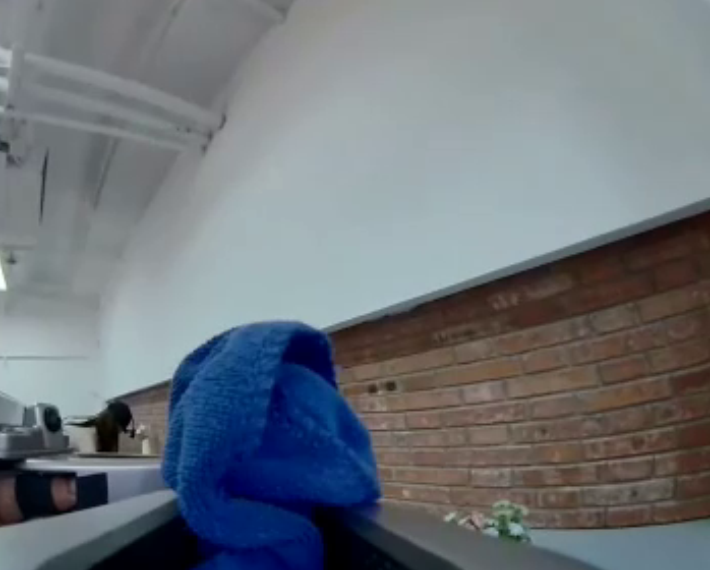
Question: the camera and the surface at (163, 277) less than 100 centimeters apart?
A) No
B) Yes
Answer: A

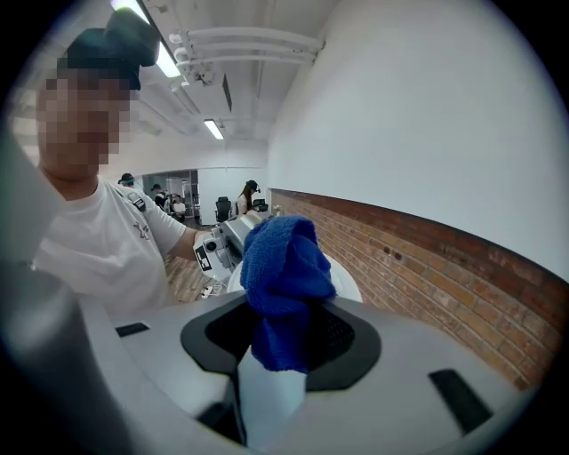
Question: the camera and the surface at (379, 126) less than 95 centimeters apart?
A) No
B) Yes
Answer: B

